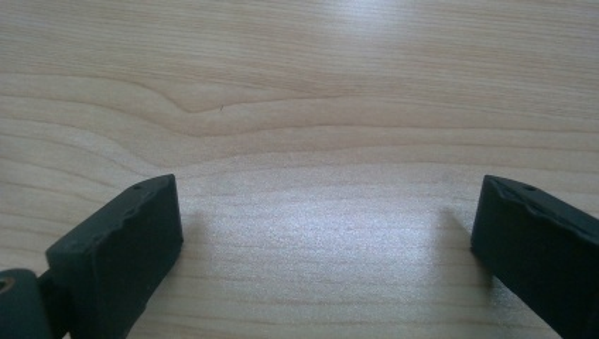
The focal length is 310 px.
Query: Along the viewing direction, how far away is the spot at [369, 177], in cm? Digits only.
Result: 10.8
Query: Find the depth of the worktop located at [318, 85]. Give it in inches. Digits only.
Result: 5.0
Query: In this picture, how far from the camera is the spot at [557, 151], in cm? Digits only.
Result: 11.3
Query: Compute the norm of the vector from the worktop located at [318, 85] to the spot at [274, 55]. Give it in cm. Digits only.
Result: 2.5
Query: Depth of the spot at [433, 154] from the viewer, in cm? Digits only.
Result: 11.2
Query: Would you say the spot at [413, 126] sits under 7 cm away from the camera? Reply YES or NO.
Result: NO.
